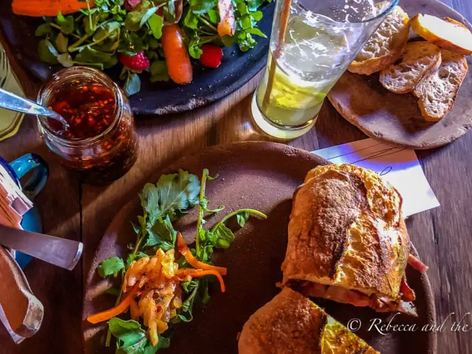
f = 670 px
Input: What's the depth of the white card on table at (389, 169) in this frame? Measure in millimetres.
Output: 498 millimetres.
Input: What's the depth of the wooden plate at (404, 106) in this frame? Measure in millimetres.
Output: 510 millimetres.
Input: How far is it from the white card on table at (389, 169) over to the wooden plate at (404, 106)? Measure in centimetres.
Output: 5 centimetres.
